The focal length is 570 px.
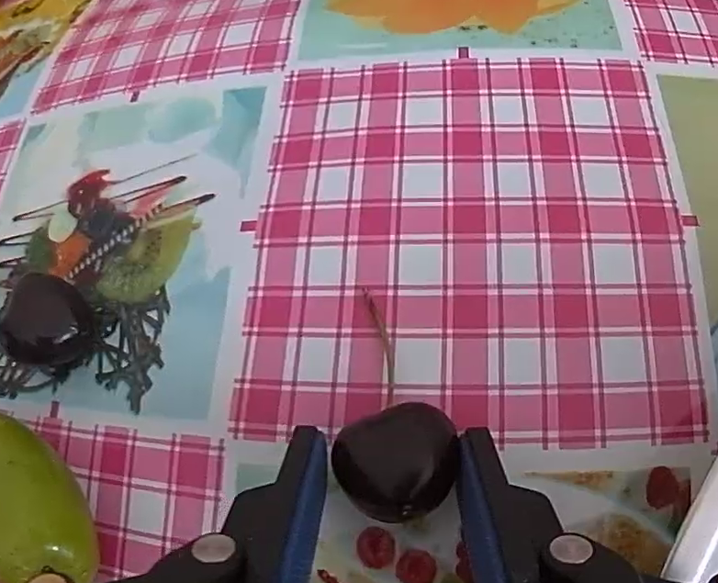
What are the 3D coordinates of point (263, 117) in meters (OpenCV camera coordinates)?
(-0.032, -0.059, 0.182)

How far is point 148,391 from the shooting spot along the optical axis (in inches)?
5.93

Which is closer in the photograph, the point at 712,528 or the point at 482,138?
the point at 712,528

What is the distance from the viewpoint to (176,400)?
14.8 centimetres

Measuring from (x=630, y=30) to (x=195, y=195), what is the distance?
0.162 m

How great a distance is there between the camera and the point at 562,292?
14.0 cm

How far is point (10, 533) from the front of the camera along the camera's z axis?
0.108m

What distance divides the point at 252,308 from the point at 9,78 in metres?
0.203

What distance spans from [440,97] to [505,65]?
26 mm

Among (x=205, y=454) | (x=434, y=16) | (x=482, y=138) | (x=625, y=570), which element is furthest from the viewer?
(x=434, y=16)

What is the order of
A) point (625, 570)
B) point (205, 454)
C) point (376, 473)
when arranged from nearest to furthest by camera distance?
point (625, 570) → point (376, 473) → point (205, 454)

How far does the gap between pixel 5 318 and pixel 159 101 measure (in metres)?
0.099

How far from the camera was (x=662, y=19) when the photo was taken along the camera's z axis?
6.70 inches

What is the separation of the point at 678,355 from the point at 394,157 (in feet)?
0.323

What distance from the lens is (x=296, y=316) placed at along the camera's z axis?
5.95 inches

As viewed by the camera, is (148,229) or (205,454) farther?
(148,229)

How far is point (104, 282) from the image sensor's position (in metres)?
0.169

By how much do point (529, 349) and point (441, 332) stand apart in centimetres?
2.3

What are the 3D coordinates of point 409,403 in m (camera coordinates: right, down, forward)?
(0.011, 0.025, 0.123)

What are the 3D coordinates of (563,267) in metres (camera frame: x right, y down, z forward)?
(0.054, -0.006, 0.142)

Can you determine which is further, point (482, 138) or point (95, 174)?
point (95, 174)

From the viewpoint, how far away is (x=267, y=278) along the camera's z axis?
15.8 centimetres

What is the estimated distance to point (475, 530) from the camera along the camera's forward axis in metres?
0.093
